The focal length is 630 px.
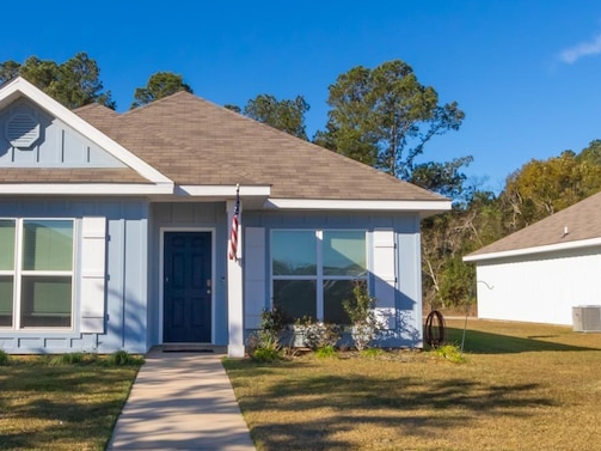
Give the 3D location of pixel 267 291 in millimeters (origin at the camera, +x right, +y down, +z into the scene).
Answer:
(-607, 1143, 11046)

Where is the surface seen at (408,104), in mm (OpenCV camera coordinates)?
(5714, -6625, 36511)

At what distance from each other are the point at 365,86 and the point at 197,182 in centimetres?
2782

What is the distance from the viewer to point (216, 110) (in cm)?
1466

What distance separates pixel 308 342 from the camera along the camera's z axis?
36.0 feet

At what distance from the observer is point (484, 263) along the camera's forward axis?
26.9 m

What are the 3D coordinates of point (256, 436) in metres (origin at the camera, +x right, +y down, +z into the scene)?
(-0.39, 1.80, 5.41)

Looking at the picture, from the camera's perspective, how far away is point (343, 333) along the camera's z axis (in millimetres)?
11259

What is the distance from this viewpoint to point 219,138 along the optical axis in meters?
13.4

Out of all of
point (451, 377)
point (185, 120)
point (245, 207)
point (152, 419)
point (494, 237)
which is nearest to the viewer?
point (152, 419)

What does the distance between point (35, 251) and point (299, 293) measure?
455 centimetres

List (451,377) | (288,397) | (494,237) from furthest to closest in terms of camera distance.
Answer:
(494,237), (451,377), (288,397)

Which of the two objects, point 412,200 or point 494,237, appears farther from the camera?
point 494,237

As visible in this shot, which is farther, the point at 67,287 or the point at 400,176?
the point at 400,176

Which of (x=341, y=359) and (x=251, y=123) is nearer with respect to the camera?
(x=341, y=359)

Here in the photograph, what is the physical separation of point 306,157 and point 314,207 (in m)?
2.05

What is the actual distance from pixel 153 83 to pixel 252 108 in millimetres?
6683

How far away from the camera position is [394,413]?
643 centimetres

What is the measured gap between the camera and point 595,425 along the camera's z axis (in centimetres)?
619

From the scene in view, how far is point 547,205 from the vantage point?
123 feet

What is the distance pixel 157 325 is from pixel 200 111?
5728 millimetres

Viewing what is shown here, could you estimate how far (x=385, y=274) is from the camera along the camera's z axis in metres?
11.5

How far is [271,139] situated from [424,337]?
5.21 m
